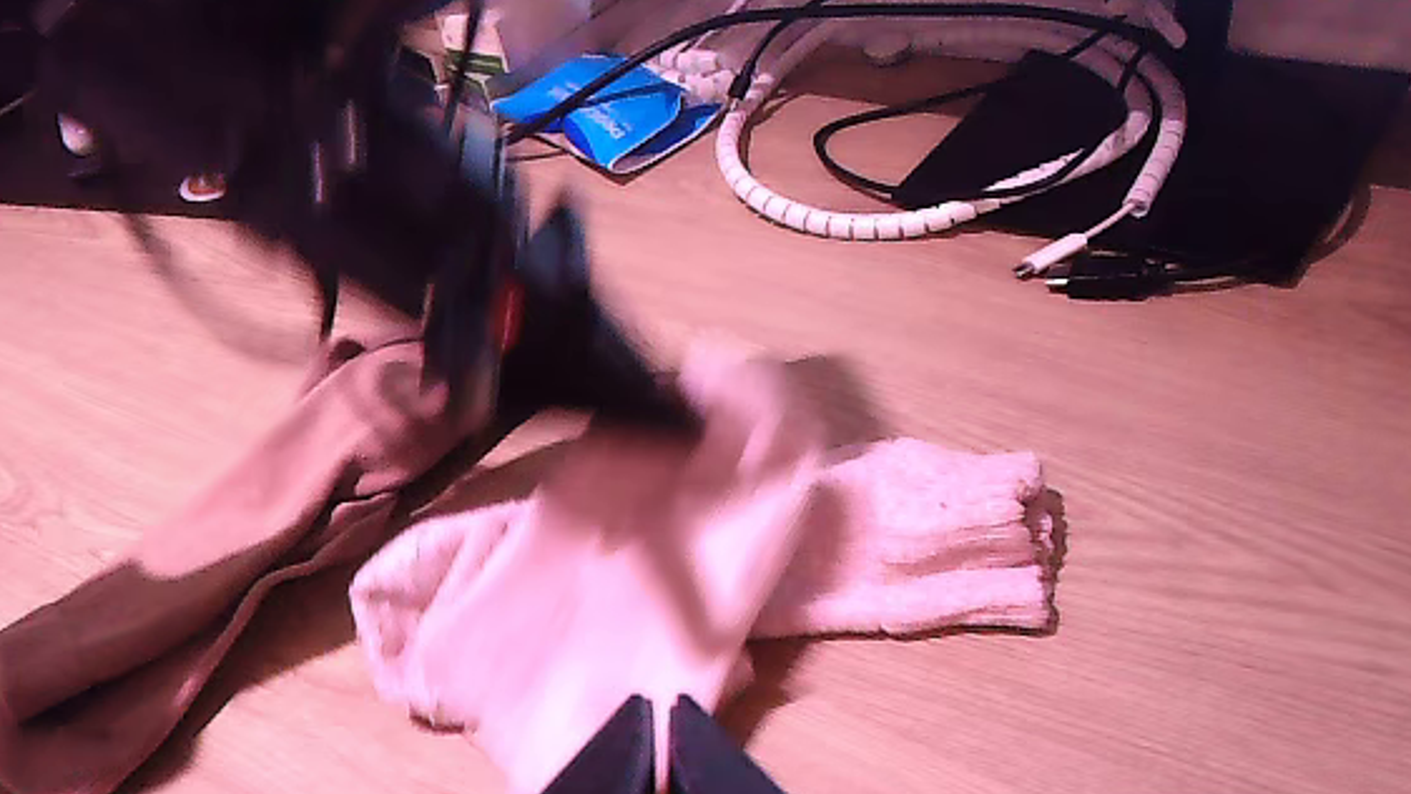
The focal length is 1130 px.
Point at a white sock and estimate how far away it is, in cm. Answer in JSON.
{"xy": [578, 611], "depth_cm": 36.7}
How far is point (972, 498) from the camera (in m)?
0.378
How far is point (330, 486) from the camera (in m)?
0.440
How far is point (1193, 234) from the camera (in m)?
0.481
